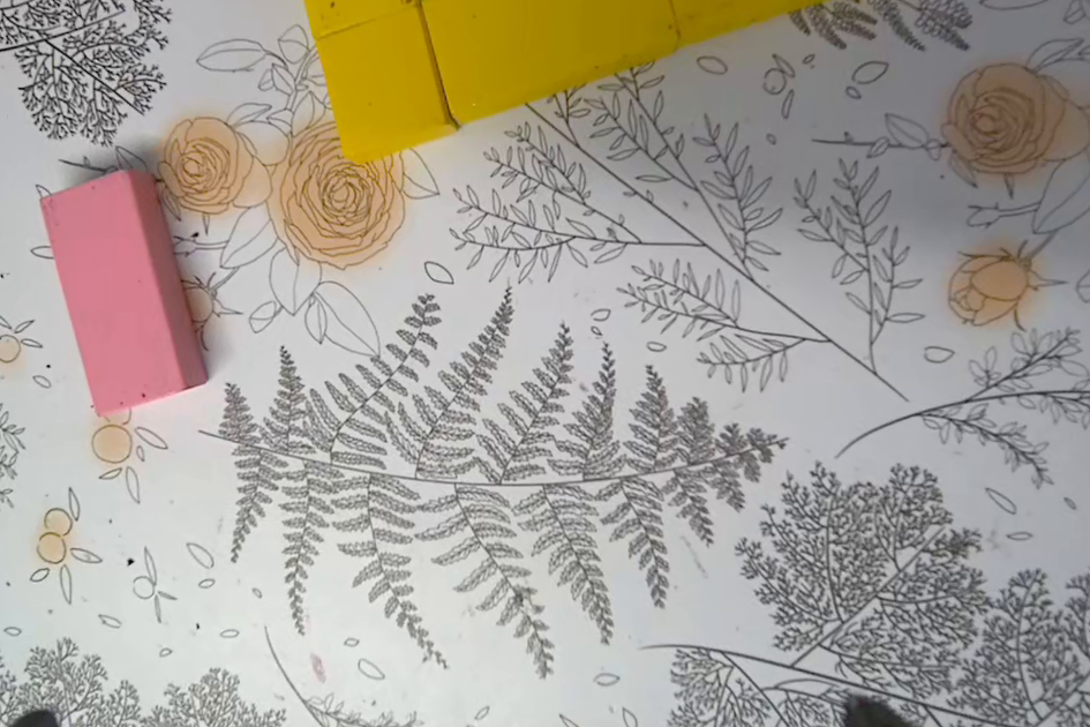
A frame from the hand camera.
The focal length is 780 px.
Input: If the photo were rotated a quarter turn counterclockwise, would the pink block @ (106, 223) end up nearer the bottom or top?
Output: bottom
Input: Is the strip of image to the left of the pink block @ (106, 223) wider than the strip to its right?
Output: no
